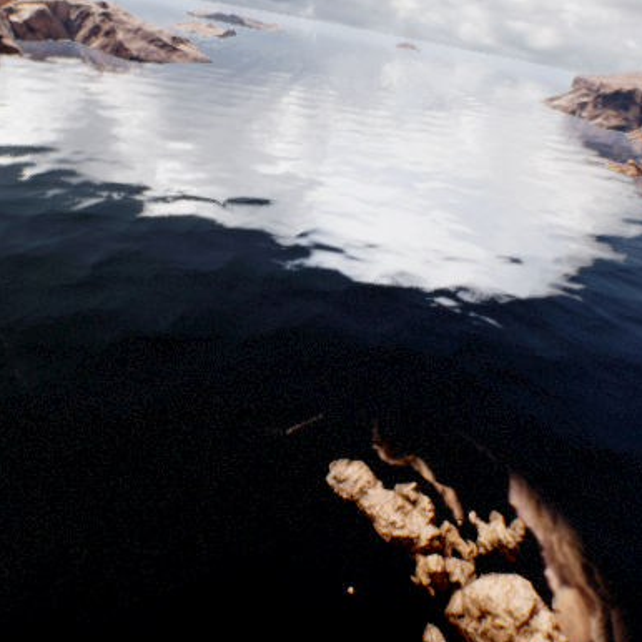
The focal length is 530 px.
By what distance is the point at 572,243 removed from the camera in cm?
6731

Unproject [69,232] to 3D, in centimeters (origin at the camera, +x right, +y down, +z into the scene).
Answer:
(-2185, -767, 4366)

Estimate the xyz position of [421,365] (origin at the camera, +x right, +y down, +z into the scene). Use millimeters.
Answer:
(6913, 2814, 39134)

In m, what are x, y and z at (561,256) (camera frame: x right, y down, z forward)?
(26.82, -7.60, 62.66)

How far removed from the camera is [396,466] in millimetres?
30838

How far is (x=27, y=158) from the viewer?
55060 millimetres

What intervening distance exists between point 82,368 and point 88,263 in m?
12.5

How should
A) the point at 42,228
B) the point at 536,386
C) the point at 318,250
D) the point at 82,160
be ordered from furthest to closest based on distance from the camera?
the point at 82,160
the point at 318,250
the point at 42,228
the point at 536,386

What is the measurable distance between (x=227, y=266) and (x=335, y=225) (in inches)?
659

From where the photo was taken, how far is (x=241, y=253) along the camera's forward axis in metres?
47.1

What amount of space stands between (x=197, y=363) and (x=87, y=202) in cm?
2580

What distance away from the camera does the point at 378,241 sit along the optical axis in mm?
55632

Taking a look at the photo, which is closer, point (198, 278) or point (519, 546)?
point (519, 546)

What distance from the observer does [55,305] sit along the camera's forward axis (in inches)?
1382

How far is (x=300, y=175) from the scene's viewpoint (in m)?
69.0

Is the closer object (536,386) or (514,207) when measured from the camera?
(536,386)

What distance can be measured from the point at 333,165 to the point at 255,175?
1514 cm

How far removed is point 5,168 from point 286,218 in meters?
30.5

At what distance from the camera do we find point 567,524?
3049 centimetres

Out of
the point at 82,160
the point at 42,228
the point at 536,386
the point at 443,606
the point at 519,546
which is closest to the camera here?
the point at 443,606

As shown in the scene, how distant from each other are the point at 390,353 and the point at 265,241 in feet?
57.9

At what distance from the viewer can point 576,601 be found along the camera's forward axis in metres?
27.0

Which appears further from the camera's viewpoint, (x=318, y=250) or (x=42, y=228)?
(x=318, y=250)
